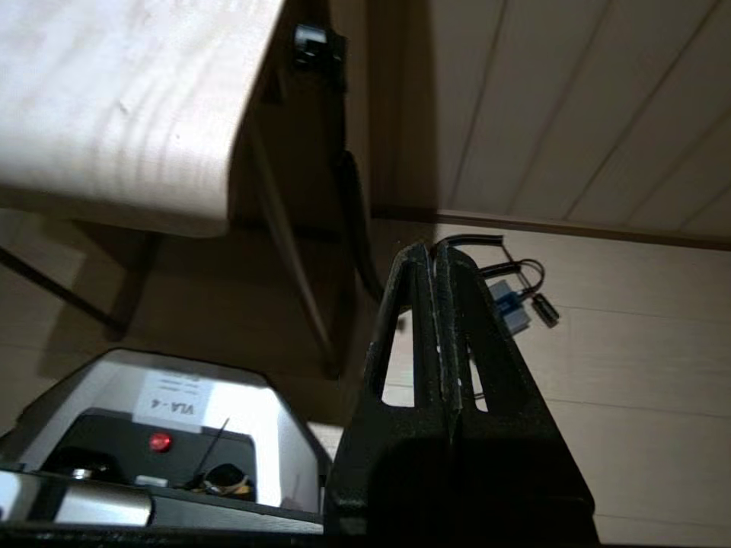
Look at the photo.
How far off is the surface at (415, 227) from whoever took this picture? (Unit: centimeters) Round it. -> 115 cm
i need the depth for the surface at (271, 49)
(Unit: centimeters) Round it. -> 31 cm
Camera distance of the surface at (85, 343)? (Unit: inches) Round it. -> 43 in
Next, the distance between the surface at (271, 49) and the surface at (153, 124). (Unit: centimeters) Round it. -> 9 cm
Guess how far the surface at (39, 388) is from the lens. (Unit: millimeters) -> 1055 mm
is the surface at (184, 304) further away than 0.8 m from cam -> yep
